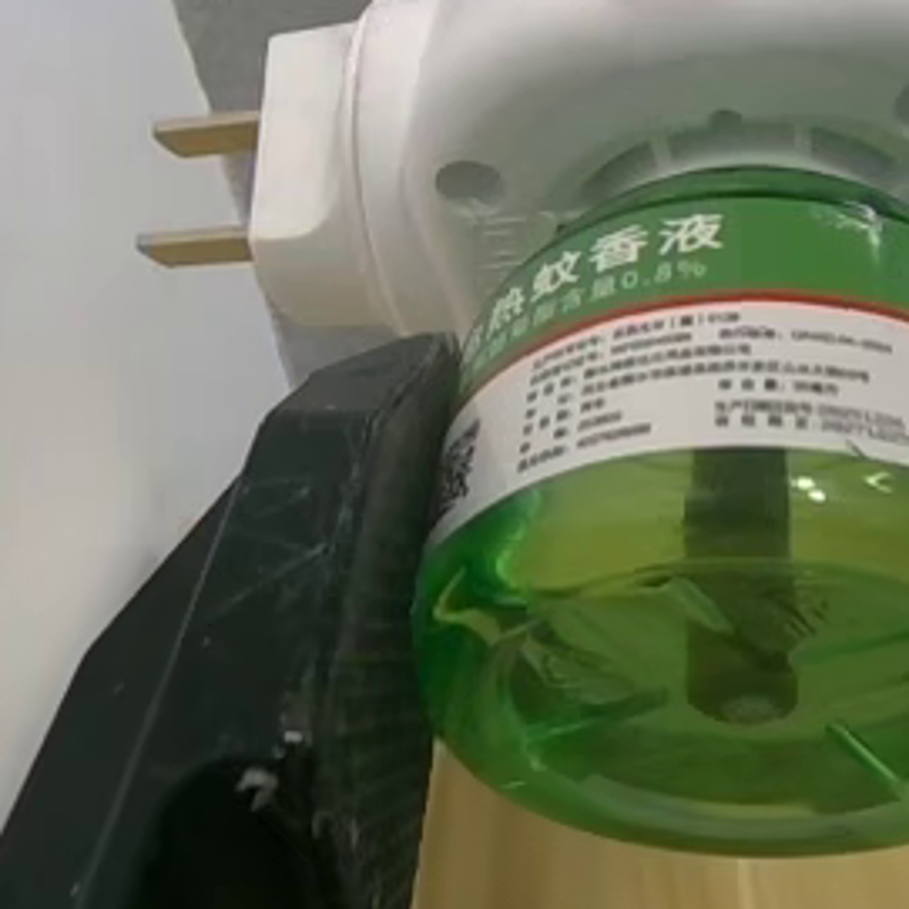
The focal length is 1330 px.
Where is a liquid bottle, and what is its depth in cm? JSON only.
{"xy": [756, 592], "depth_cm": 6.8}
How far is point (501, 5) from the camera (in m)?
0.10
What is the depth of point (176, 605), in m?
0.07
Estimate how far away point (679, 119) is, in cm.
9.7
